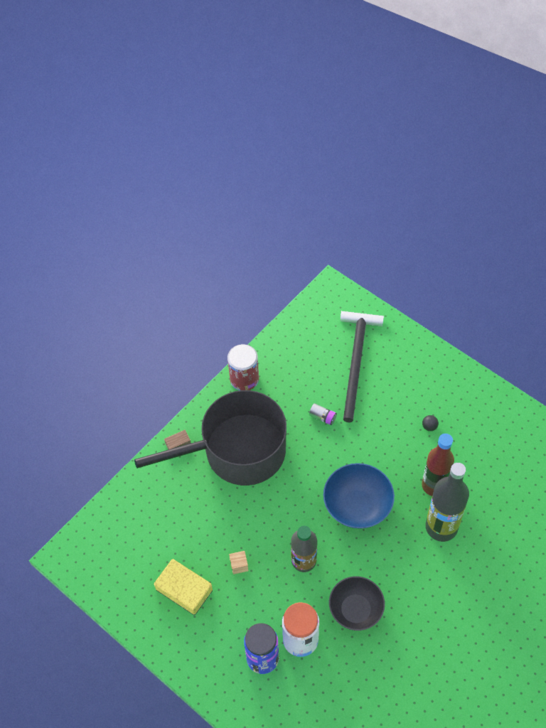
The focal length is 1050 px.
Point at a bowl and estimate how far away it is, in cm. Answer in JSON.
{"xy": [357, 603], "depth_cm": 233.9}
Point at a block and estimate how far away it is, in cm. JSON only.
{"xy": [238, 562], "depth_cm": 236.2}
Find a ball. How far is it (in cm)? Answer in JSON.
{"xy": [430, 423], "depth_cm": 253.7}
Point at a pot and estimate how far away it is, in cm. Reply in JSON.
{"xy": [237, 439], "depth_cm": 256.3}
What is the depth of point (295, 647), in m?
2.22
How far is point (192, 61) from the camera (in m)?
4.41
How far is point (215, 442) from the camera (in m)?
2.56
